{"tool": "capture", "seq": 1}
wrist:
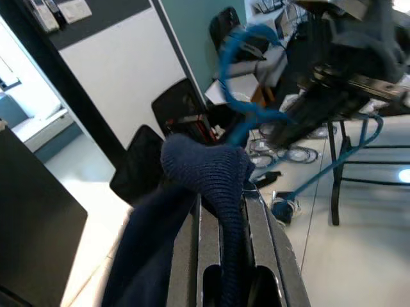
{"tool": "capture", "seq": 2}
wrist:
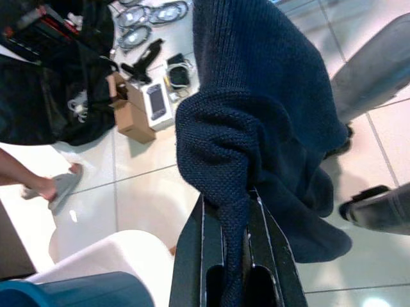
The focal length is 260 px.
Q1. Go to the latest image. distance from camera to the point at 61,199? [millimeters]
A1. 1150 mm

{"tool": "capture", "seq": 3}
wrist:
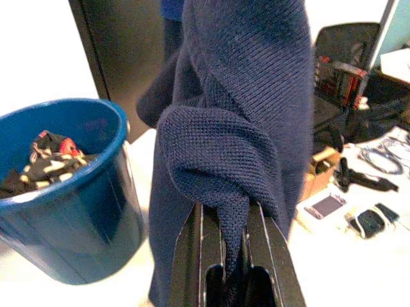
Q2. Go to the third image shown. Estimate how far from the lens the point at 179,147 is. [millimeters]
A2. 79 mm

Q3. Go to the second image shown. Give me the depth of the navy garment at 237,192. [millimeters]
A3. 78 mm

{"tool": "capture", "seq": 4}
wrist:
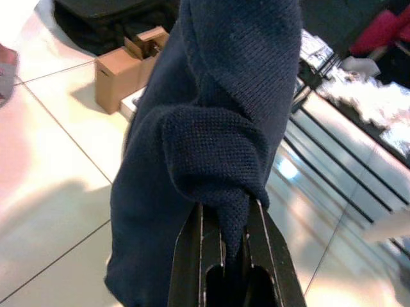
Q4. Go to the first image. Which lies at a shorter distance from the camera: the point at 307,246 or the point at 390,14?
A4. the point at 390,14

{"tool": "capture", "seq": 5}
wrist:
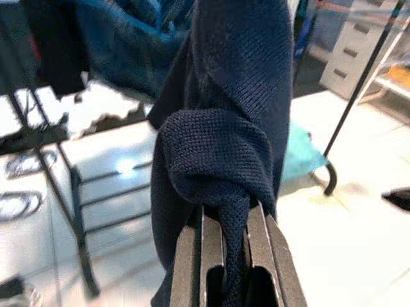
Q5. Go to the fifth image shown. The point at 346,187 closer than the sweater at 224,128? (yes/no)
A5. no

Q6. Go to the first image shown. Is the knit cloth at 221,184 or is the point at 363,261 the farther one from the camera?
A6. the point at 363,261

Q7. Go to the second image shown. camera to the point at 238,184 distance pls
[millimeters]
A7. 79 mm

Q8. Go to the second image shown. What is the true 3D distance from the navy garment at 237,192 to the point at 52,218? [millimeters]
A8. 1363 mm

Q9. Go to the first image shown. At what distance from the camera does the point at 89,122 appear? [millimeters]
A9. 1242 mm

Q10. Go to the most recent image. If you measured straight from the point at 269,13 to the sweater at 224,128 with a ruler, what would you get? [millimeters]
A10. 43 mm

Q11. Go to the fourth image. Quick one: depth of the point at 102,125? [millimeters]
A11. 864 mm

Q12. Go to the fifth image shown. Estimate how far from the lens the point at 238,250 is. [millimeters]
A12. 72 mm

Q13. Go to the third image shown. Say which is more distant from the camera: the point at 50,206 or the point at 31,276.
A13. the point at 31,276

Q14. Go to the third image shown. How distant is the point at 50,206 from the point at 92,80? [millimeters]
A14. 757 mm

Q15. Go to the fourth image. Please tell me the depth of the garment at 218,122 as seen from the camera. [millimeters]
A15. 77 mm

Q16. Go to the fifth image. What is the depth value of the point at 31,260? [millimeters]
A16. 848 mm

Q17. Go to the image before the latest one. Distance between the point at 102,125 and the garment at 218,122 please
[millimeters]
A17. 867 mm

